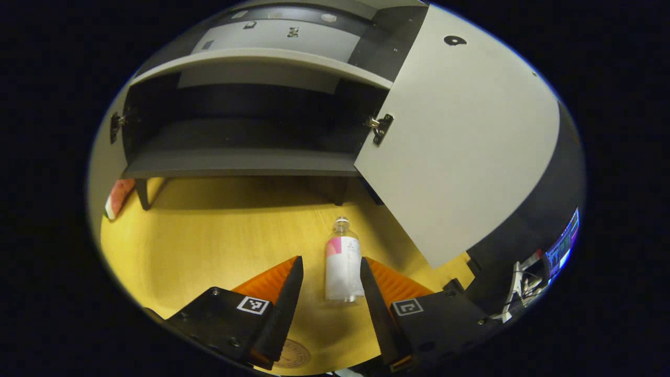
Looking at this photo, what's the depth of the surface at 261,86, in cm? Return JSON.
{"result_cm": 33.7}
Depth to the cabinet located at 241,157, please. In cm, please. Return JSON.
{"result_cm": 23.5}
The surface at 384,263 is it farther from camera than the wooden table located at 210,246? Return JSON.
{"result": true}
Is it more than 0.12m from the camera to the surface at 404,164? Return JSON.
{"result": true}
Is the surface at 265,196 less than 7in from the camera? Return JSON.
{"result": false}
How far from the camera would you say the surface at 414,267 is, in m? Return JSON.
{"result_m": 0.324}
